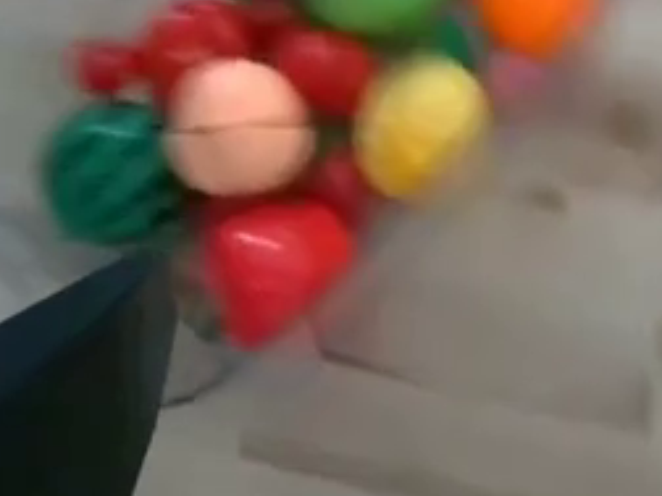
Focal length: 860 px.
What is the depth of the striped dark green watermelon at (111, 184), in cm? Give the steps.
Physical span ≈ 5.4 cm
Edges: (87, 109), (129, 239)
Span in the image = √((129 − 87)² + (239 − 109)²) = 137 px
Distance = focal length × physical span / span in the image = 860 × 5.4 / 137 = 33.9 cm
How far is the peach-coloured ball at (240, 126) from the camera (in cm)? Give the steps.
Physical span ≈ 5.2 cm
Edges: (167, 139), (306, 115)
Span in the image = √((306 − 167)² + (139 − 115)²) = 141 px
Distance = focal length × physical span / span in the image = 860 × 5.2 / 141 = 31.7 cm
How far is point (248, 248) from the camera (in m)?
0.31
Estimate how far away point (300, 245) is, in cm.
31.6
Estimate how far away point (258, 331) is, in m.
0.31
